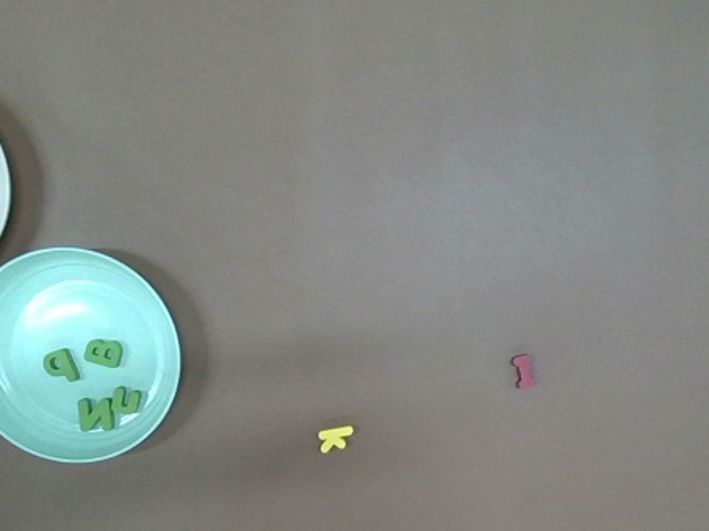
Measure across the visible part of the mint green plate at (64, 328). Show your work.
Physical size: about 19.7 cm
Edge pixels: (70, 248), (70, 461)
Size in pixels = 461 - 248 = 213 px
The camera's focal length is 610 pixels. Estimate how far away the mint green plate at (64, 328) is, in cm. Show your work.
Distance from the camera = focal length * physical size / size in pixels = 610 * 19.7 / 213 = 56.4 cm
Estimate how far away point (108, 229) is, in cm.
56.0
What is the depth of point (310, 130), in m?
0.556
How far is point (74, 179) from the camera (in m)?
0.553
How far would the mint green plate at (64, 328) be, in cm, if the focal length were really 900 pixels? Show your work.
Distance from the camera = focal length * physical size / size in pixels = 900 * 19.7 / 213 = 83.2 cm
